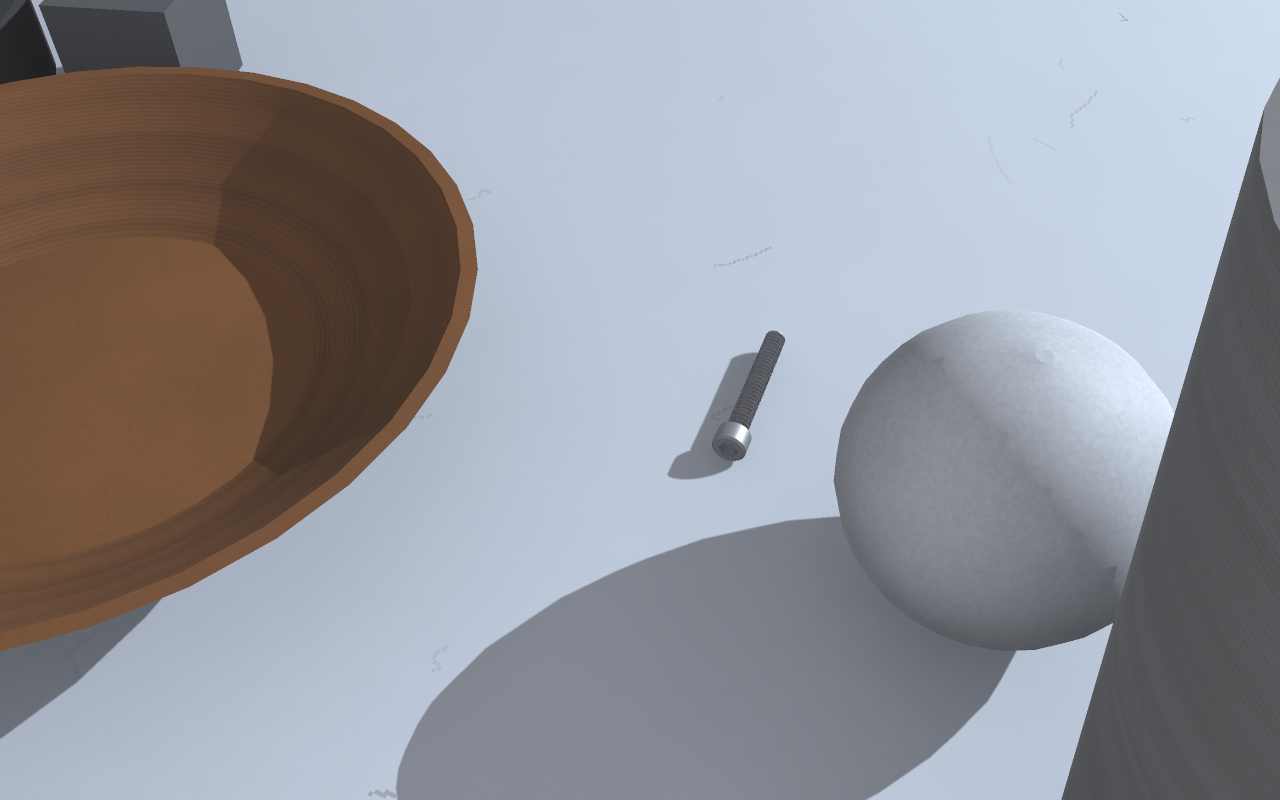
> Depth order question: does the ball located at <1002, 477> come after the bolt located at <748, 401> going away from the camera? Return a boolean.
False
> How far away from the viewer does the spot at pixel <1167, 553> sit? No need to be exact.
Approx. 9 cm
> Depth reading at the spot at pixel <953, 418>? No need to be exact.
Approx. 15 cm
